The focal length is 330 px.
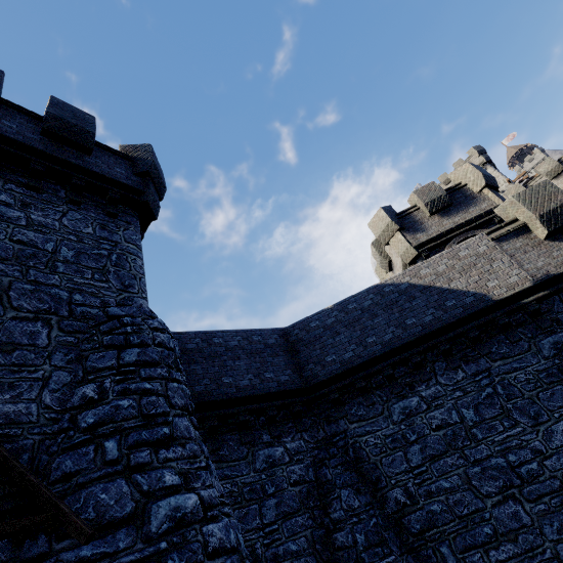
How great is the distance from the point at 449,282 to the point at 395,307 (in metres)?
2.08

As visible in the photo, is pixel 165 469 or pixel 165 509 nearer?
pixel 165 509

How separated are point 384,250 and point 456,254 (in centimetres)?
861

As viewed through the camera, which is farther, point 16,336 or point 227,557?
point 16,336

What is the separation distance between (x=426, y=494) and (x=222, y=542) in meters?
6.87

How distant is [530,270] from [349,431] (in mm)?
8069

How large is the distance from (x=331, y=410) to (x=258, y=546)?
4.51 meters

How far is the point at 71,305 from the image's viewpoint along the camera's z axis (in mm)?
7072

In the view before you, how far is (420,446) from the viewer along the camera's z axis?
10.0 metres

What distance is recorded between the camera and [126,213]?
10.4 m

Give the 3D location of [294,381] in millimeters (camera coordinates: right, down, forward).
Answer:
(431, 3507, 11410)

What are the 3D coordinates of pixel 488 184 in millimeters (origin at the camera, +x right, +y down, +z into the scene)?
(11077, -5153, 18116)

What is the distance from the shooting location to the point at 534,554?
8176 millimetres

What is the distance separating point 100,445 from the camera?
528 centimetres

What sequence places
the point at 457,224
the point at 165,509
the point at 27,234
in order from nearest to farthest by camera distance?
the point at 165,509, the point at 27,234, the point at 457,224

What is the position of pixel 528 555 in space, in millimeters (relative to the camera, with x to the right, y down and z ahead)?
(6094, 6780, 8201)

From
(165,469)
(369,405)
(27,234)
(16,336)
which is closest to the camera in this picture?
(165,469)

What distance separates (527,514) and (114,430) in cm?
1033

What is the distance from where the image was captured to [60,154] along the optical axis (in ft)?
31.1

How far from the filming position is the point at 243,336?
11.8 meters

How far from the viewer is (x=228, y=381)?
10340mm

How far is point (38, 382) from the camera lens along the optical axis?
5.68 metres

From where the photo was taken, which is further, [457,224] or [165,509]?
[457,224]
